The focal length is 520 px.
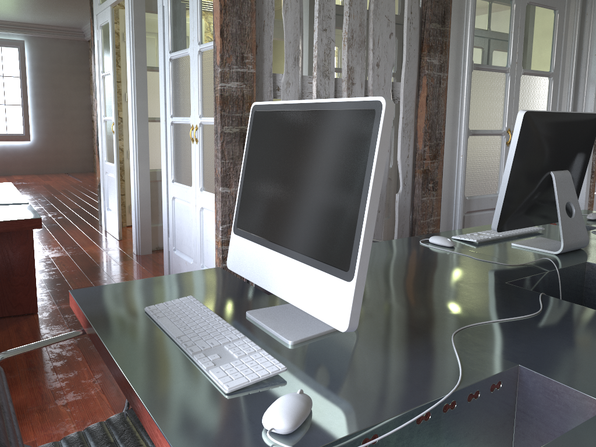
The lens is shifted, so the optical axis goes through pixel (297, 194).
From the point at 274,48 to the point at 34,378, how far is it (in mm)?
6236

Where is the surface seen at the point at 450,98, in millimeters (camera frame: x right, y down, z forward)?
(902, -573, 3054)

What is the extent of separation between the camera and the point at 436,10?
291cm

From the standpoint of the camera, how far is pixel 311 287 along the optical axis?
0.99m

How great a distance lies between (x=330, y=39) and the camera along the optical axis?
2.59 meters

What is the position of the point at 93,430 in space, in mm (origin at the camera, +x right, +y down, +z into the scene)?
(-481, 556, 1216)

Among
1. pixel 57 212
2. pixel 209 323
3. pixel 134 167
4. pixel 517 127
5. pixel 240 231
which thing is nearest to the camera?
pixel 209 323

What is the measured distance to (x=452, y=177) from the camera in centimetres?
316

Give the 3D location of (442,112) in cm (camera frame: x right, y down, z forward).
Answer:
(85, -48, 303)

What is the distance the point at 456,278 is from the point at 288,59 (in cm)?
142

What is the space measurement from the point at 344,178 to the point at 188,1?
266cm

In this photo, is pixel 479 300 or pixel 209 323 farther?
pixel 479 300

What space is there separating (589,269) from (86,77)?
1116 centimetres

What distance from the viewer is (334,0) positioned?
257 centimetres

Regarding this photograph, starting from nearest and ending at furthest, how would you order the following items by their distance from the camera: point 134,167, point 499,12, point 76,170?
point 499,12
point 134,167
point 76,170

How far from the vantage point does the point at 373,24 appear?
2.72 m

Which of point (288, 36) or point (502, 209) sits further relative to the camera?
point (288, 36)

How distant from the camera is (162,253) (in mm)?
4541

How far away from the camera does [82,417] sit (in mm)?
2040

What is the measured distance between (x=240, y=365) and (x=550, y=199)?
4.60ft

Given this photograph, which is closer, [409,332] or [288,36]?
[409,332]

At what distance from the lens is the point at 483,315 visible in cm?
119

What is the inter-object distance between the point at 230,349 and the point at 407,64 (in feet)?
7.55
